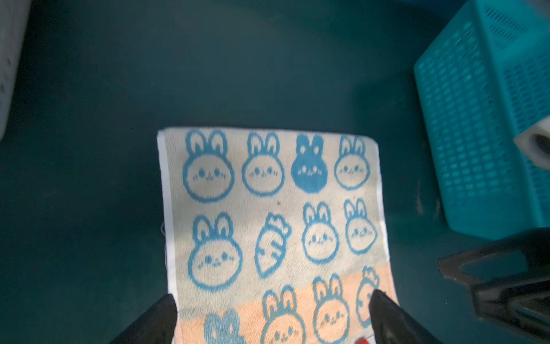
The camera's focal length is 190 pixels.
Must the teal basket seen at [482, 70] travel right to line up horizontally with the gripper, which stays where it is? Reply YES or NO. NO
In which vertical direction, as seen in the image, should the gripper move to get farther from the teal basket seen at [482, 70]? Down
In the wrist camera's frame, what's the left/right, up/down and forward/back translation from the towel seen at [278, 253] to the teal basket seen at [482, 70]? Right: 25.5 cm, up: 20.0 cm, forward: 3.4 cm
